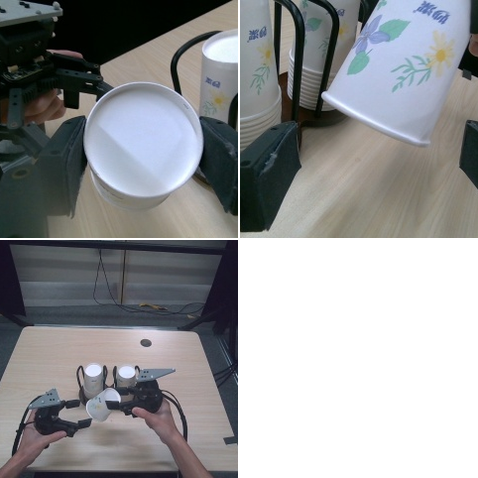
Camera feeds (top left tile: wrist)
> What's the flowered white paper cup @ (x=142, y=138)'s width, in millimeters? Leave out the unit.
49
